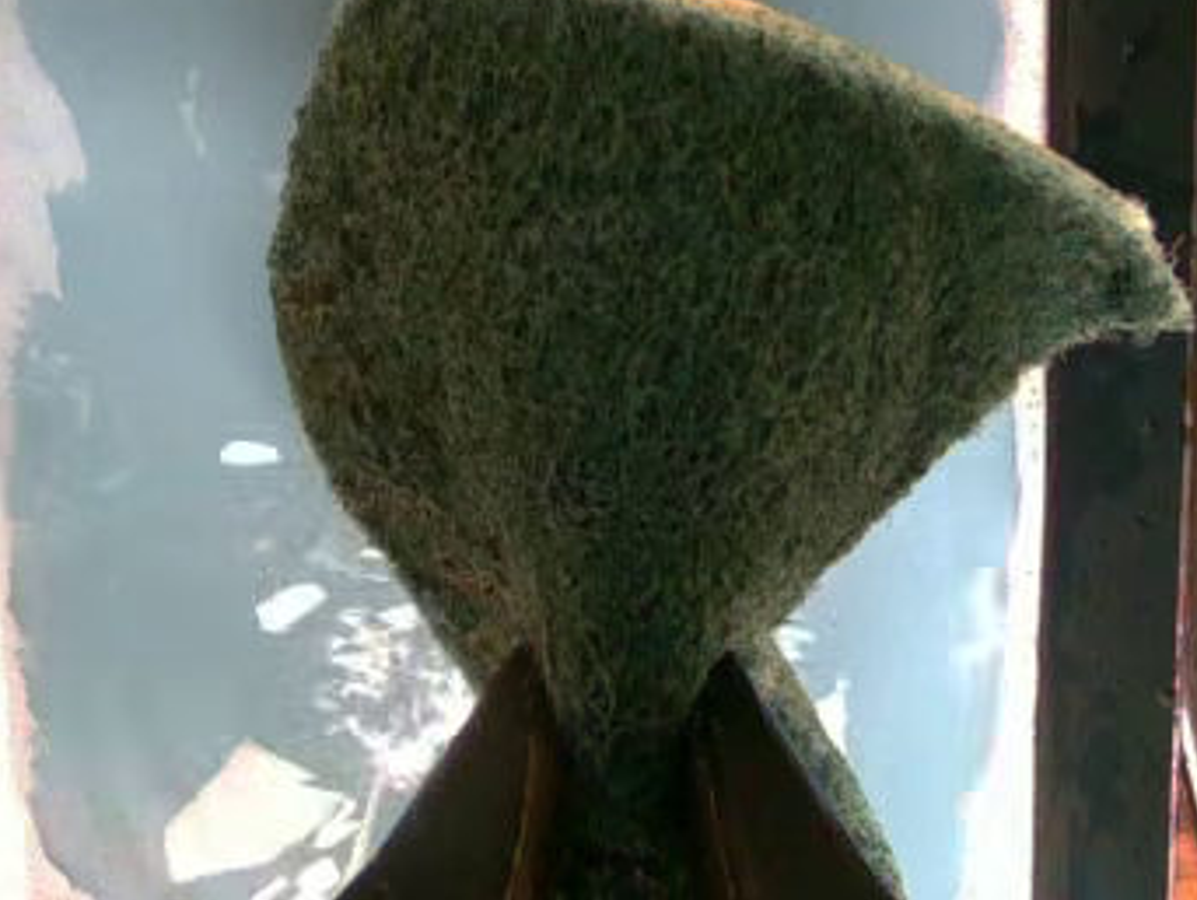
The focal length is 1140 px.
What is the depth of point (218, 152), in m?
0.177
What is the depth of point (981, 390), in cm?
8.7
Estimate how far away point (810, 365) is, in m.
0.084
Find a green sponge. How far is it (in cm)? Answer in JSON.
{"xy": [687, 267], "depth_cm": 8.3}
